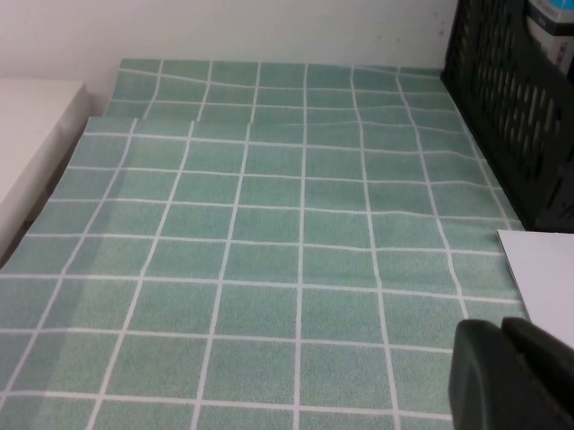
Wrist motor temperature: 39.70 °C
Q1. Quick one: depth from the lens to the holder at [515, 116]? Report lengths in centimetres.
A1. Approximately 44.2 cm

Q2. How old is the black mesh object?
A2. Can't tell from the photo

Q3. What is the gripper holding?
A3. Nothing that can be seen

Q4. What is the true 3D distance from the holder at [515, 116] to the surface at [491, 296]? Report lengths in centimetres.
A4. Approximately 15.5 cm

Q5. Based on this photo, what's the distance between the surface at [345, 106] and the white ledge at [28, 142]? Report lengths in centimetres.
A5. Approximately 30.4 cm

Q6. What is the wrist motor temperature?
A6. 39.70 °C

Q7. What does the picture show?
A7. A green surface with a grid of white lines fills most of the view, with a white ledge on the left, a black mesh object and a flat white item on the right, and a dark gripper part in the lower right corner.

